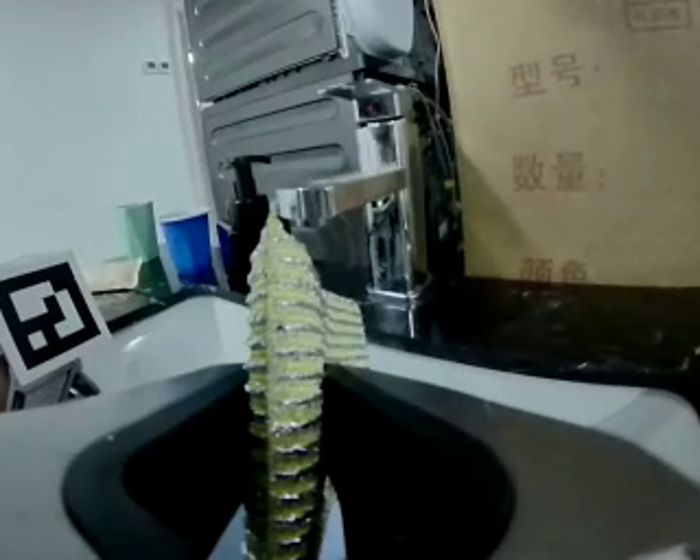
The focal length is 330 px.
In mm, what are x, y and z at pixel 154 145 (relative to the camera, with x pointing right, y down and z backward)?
(-1382, -909, -1932)

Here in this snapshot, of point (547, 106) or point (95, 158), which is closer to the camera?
point (547, 106)

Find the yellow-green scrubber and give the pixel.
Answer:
[283, 375]

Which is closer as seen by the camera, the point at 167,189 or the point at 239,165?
the point at 239,165

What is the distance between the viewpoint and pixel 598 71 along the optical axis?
18.1 cm

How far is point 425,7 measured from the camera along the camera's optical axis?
2.267 feet

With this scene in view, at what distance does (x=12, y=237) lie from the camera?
128.2 centimetres

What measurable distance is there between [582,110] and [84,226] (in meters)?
2.32

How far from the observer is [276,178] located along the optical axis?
2.328 ft

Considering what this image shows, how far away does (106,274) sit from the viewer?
35.4 cm

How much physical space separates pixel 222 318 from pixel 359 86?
287 millimetres

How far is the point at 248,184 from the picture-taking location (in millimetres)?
323

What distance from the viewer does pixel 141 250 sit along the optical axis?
44.5cm

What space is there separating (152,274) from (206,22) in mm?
673

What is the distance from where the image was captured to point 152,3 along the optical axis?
5.171ft

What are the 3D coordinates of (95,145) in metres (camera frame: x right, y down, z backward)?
(-1.601, -0.782, -1.577)

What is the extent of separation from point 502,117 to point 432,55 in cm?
71.8

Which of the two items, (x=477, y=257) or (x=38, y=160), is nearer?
(x=477, y=257)
